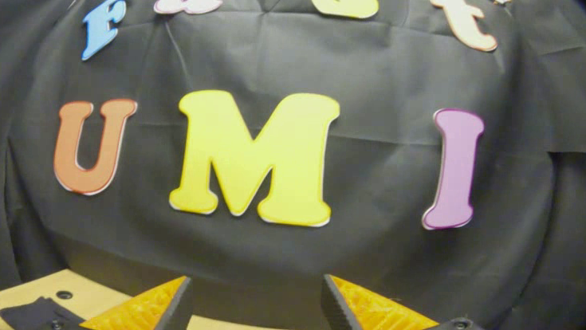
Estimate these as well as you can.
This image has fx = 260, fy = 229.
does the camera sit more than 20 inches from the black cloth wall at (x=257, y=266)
Yep.
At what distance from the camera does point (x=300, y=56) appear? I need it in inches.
30.9 inches.
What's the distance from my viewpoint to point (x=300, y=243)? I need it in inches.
27.1 inches.
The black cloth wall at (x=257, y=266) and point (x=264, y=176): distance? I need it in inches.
11.7 inches.
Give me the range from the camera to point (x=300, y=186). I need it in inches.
27.7 inches.
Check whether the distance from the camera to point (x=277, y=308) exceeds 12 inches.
Yep.
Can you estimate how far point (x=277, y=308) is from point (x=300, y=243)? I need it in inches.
10.7 inches.
